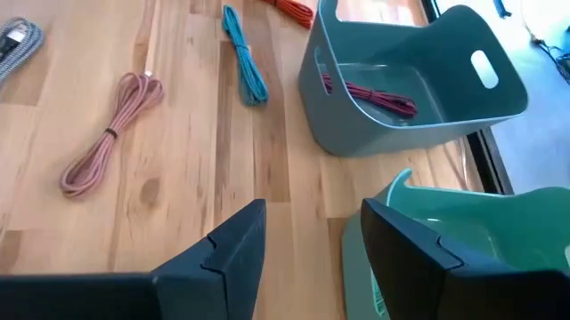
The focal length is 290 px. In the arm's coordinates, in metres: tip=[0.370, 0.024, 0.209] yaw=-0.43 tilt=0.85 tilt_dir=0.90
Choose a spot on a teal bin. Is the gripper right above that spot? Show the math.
Teal bin: pixel (404, 60)
Going straight down, the gripper lands at: (245, 267)
Offset right in the image ≈ 0.235 m
Offset up in the image ≈ 0.329 m
Image right, in the arm's axes = (cos(yaw), sin(yaw)) = (cos(-0.43), sin(-0.43)) = (0.909, -0.417)
Image up, in the arm's axes = (-sin(yaw), cos(yaw)) = (0.417, 0.909)
Move = offset right × image right + offset up × image up = 0.235 × (0.909, -0.417) + 0.329 × (0.417, 0.909) = (0.351, 0.201) m
Goal = tip + move = (0.370, 0.024) + (0.351, 0.201) = (0.721, 0.225) m
Distance to move = √(0.351² + 0.201²) = 0.404 m
Lined up (within 0.02 m)? 0.404 ≥ 0.02, so no
